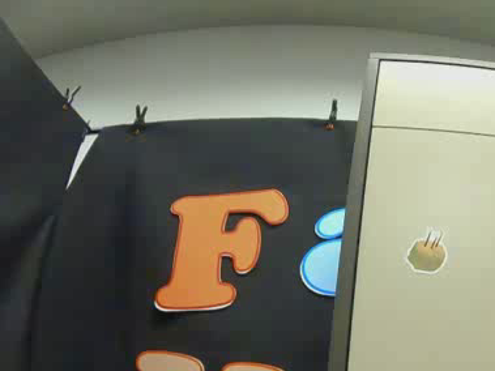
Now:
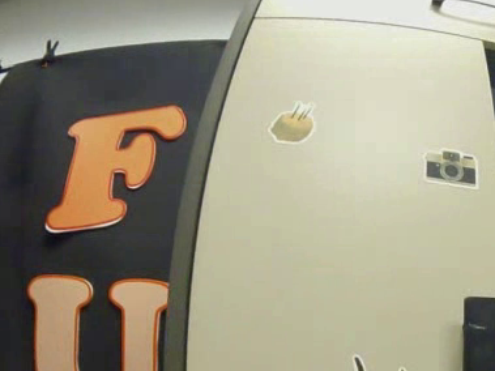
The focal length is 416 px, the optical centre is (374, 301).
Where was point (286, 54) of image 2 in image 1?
[410, 171]
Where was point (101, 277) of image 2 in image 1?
[213, 358]
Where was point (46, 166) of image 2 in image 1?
[150, 242]
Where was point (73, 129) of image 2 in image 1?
[176, 207]
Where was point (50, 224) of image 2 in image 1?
[159, 302]
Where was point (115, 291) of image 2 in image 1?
out of view
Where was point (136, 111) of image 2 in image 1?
[238, 192]
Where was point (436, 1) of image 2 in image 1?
out of view
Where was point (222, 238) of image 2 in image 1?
[372, 357]
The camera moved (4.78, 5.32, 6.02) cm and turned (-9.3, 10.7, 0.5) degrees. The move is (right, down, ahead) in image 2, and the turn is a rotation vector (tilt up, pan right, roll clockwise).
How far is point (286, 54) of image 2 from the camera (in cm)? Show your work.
In image 1: (410, 171)
Lens distortion: too large to triangulate
Depth ≈ 34.4 cm
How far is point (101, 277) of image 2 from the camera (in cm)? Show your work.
In image 1: (213, 358)
Lens distortion: too large to triangulate
Depth ≈ 66.7 cm
